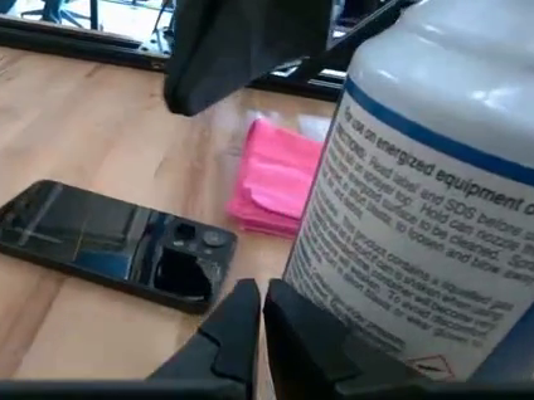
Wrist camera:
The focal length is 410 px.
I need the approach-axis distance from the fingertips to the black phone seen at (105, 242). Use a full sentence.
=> Projected onto the approach axis, the distance from the fingertips to the black phone seen at (105, 242) comes to 139 mm.
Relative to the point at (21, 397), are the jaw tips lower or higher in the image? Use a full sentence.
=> In the image, the jaw tips appear higher than the point at (21, 397).
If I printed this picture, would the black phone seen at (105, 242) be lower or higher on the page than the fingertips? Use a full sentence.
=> In the picture, the black phone seen at (105, 242) appears higher than the fingertips.
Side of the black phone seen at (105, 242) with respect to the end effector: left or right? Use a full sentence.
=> With the gripper as reference, the black phone seen at (105, 242) sits to the left.
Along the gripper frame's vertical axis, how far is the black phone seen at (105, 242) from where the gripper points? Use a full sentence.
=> The TCP, moving up or down in the tool frame to center on the black phone seen at (105, 242), needs to go 38 mm down.
